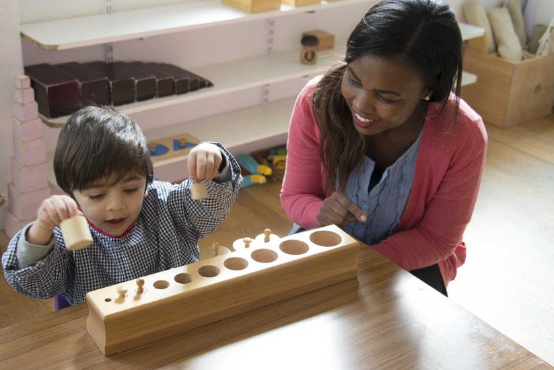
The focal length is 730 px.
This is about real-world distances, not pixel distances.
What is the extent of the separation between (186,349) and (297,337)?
167mm

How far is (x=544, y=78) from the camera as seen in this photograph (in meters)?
4.03

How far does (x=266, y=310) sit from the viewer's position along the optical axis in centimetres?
115

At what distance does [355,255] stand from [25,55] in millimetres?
1749

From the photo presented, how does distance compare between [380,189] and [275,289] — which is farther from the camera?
[380,189]

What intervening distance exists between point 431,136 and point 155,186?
1.98 ft

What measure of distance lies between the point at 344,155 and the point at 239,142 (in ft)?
4.50

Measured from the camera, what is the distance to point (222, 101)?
3.19 metres

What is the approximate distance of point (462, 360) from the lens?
3.55 ft

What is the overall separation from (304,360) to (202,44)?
7.09 feet

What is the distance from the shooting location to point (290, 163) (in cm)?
172

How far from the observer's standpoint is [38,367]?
992mm

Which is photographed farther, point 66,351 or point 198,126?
point 198,126

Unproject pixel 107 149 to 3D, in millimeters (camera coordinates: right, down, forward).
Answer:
(-292, -61, 1239)

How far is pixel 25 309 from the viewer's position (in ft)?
7.55

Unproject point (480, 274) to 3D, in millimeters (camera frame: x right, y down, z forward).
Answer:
(747, 329, 2696)

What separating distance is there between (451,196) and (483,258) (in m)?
1.27

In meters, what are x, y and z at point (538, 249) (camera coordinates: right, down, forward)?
(1.02, 0.25, 2.88)

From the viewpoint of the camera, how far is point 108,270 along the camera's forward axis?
1323mm

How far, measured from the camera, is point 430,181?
1609mm

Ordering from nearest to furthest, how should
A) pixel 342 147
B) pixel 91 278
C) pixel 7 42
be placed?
pixel 91 278, pixel 342 147, pixel 7 42

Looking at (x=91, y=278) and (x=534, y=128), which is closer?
(x=91, y=278)

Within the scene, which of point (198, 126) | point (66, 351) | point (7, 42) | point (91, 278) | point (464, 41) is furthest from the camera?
point (464, 41)
